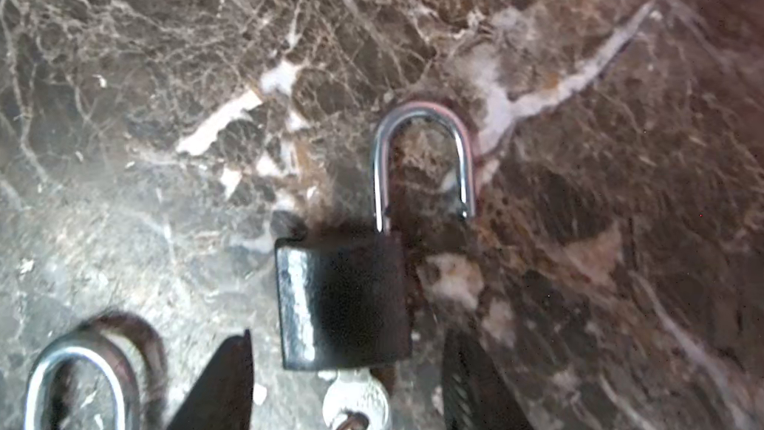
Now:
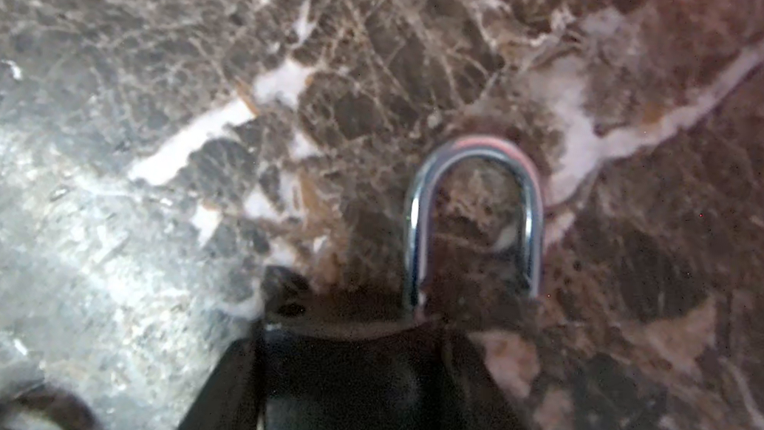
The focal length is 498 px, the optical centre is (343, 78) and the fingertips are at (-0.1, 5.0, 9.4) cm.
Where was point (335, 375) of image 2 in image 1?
[329, 276]
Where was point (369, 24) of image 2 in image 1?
[338, 32]
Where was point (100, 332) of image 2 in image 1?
[158, 266]
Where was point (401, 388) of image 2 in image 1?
[379, 283]
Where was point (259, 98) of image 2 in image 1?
[264, 89]
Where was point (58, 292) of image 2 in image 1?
[129, 236]
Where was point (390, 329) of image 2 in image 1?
[366, 243]
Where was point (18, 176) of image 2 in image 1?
[103, 154]
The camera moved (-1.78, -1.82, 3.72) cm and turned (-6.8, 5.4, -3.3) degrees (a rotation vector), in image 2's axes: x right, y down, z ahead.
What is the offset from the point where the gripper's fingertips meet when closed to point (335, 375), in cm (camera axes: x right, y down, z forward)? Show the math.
In image 1: (329, 276)
Lens distortion: small
Corrected for the turn = (329, 276) rotated by (6.8, -5.4, 3.3) degrees = (274, 209)
Shift in y = 209 - 375 = -166 px
Pixels from centre = 209 - 78 = 131 px
Depth = (focal length * move down - pixels from centre * move ahead) / shift = (498 * (-1.82) - 131 * 3.72) / (-166) = (-906.36 - 487.32) / (-166) = -1393.68 / (-166) = 8.4 cm
Right of the camera ~ -0.1 cm
Down from the camera ~ 4.7 cm
Offset = (right, down, depth) - fingertips = (-0.1, 4.7, 8.4) - (-0.1, 5.0, 9.4) = (0.0, -0.3, -1.0) cm
Between the fingers? yes
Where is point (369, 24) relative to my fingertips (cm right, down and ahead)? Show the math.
In image 1: (338, 32)
Lens distortion: small
Corrected for the turn = (338, 32) rotated by (6.8, -5.4, 3.3) degrees = (295, -31)
Shift in x = 295 - 369 = -74 px
Pixels from centre = 295 - 343 = -48 px
Depth = (focal length * move right - pixels from centre * move ahead) / shift = (498 * (-1.78) - (-48) * 3.72) / (-74) = (-886.44 - (-178.56)) / (-74) = -707.88 / (-74) = 9.6 cm
Right of the camera = (x - centre x) * depth / focal length = (369 - 343) * 9.6 / 498 = 0.5 cm
Down from the camera = (y - centre y) * depth / focal length = (24 - 78) * 9.6 / 498 = -1.0 cm
Offset = (right, down, depth) - fingertips = (0.5, -1.0, 9.6) - (-0.1, 5.0, 9.4) = (0.6, -6.0, 0.2) cm
Between the fingers? no
